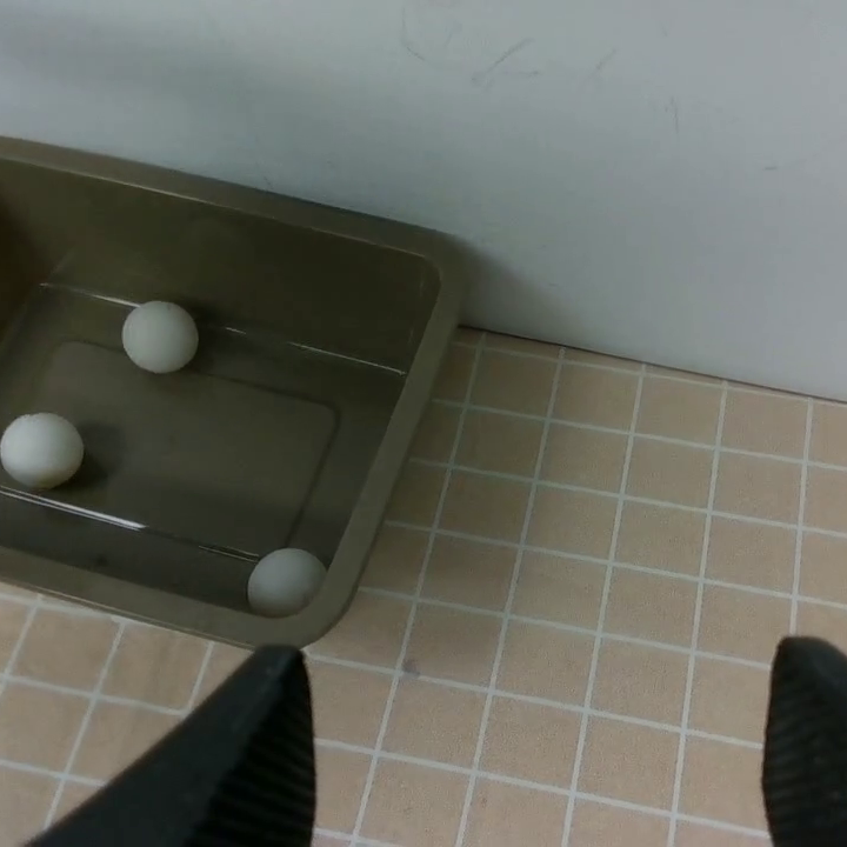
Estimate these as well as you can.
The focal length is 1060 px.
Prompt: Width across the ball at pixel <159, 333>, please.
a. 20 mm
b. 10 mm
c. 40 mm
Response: c.

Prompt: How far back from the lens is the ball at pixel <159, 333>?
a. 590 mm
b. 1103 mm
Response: a.

